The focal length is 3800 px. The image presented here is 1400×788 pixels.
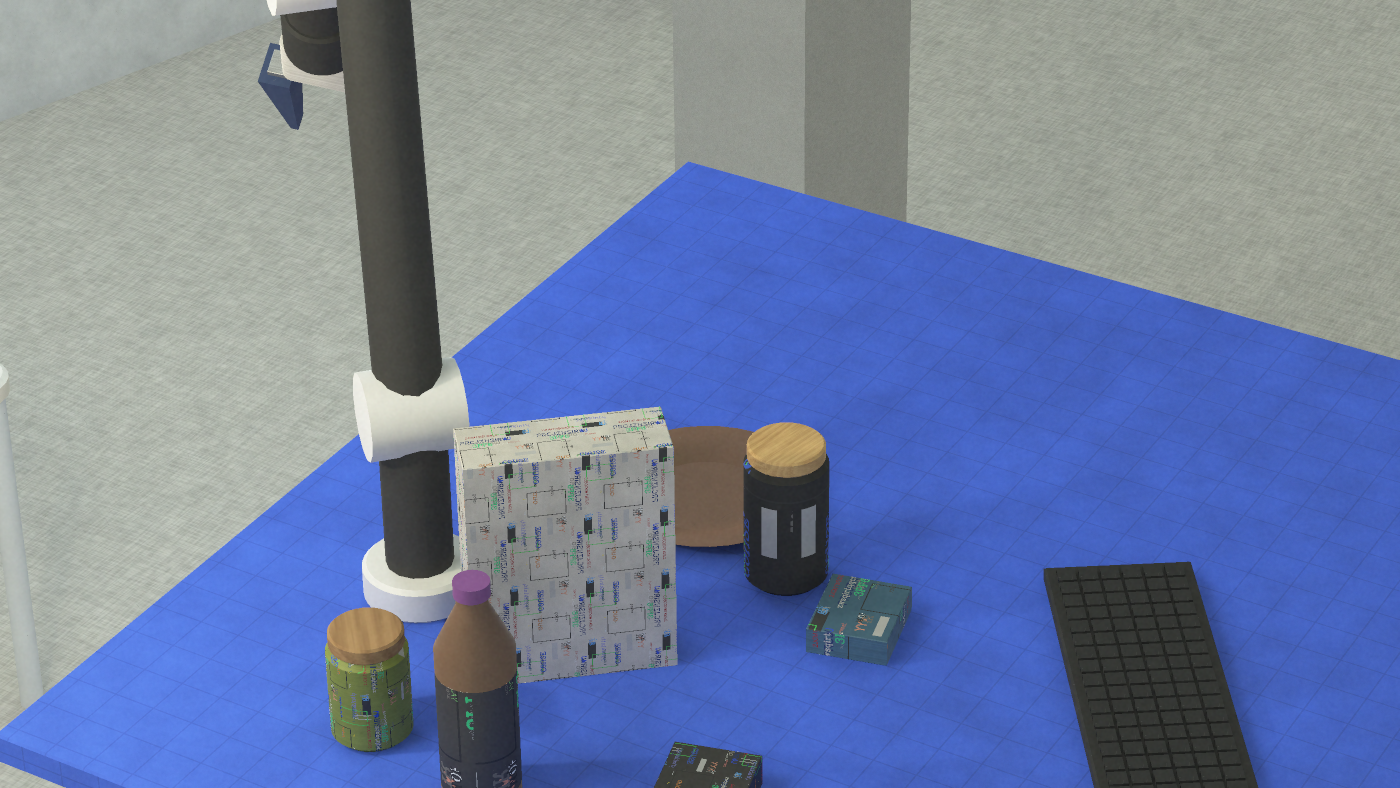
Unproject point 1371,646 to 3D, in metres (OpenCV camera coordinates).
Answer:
(0.574, 0.216, 3.246)

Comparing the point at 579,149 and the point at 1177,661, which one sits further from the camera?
the point at 579,149

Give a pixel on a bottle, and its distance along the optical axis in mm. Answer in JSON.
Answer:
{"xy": [477, 691], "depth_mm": 2993}

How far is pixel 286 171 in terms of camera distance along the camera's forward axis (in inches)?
222.50

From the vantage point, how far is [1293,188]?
5577mm

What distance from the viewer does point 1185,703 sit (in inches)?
124.13

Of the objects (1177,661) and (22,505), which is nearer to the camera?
(1177,661)

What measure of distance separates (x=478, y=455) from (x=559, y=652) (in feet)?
0.670

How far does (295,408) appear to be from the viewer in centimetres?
510.0

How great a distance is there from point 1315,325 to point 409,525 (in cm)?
229.1

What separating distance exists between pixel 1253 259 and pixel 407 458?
2.434 metres

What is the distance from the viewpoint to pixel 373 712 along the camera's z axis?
310.7 centimetres

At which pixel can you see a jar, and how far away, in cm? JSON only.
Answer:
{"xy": [786, 509], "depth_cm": 326.0}

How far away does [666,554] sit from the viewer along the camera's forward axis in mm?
3169

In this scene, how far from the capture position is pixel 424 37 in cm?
601.4

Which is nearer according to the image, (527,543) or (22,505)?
(527,543)

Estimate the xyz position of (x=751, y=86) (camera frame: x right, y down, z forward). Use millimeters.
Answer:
(62, -368, 4539)

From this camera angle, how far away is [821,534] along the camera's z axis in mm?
3293

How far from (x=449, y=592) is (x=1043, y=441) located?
0.601 metres
